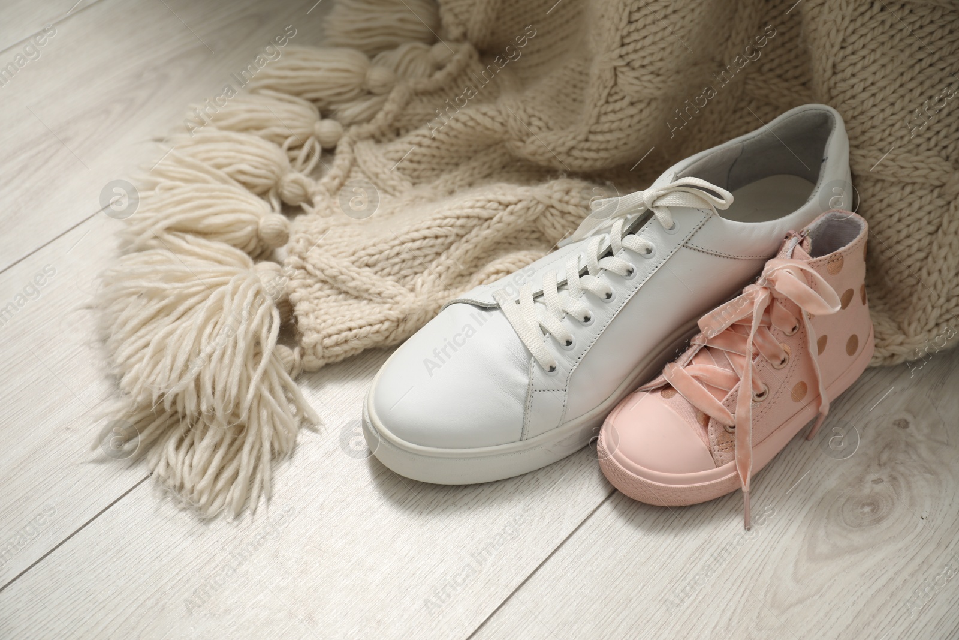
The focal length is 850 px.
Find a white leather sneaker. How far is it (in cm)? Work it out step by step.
Location: (597, 308)
Opposite edges: (383, 462), (843, 131)
Size in the image = sqrt((843 - 383)**2 + (462 - 131)**2) = 567 px
True size ~ 24.6 cm
Depth = focal length * true size / size in the image = 850 * 24.6 / 567 = 36.9 cm
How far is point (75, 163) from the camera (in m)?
0.480
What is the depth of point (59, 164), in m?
0.479
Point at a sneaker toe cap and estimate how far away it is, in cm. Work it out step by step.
Location: (455, 382)
Opposite edges: (374, 424), (524, 347)
Size in the image = sqrt((524 - 374)**2 + (424 - 347)**2) = 169 px
True size ~ 7.2 cm
Depth = focal length * true size / size in the image = 850 * 7.2 / 169 = 36.2 cm
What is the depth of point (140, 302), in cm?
40.3
